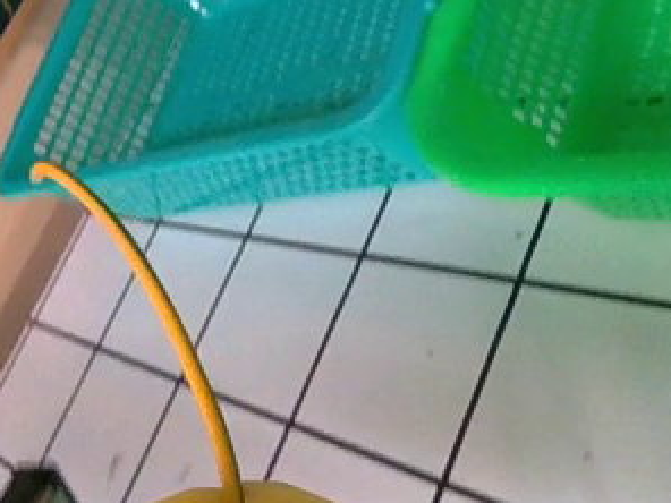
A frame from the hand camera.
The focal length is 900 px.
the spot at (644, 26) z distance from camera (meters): 0.45
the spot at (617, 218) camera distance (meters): 0.41
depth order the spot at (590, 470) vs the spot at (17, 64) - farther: spot at (17, 64)
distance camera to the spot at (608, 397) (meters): 0.38
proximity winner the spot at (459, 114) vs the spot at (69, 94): spot at (459, 114)
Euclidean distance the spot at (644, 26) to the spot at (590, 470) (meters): 0.22
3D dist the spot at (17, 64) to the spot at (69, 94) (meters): 0.13
